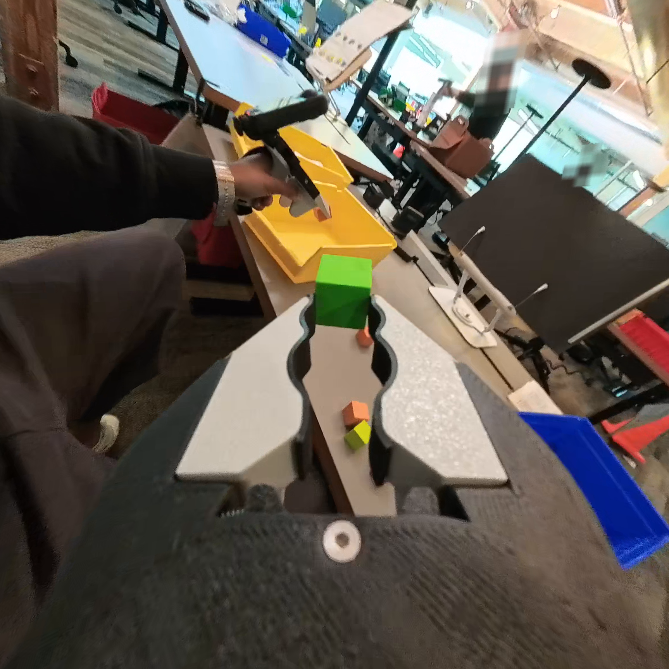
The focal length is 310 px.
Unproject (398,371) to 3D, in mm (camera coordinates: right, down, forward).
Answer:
(19, 10, 90)

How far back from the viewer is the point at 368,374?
21.12 inches

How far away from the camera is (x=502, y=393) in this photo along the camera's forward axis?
2.421 feet

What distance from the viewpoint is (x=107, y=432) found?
84.1cm

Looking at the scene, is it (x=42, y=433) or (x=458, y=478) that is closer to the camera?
(x=458, y=478)

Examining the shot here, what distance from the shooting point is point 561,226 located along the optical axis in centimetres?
71.2

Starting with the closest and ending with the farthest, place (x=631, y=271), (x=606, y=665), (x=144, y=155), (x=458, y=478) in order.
(x=606, y=665) < (x=458, y=478) < (x=144, y=155) < (x=631, y=271)

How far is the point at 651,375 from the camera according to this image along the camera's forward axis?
1489mm

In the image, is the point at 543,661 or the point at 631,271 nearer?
the point at 543,661

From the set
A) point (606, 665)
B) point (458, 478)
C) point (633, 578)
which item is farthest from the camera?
point (633, 578)

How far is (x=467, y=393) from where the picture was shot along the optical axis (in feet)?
0.270

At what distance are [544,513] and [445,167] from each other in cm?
294.7

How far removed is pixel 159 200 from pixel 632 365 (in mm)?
2099

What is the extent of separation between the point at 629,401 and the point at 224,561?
8.105ft

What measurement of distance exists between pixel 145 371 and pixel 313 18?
505.5 cm

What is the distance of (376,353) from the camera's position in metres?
0.105

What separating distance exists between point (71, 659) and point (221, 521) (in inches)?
0.83

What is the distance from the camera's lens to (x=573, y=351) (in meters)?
2.205

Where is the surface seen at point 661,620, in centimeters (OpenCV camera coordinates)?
(159.2, 138.2, 151.3)

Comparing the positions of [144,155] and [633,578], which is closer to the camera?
[144,155]

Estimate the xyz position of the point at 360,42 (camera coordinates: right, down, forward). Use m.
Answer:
(0.113, -1.255, 1.292)

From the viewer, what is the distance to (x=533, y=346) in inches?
94.17

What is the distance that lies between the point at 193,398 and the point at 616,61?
6945mm
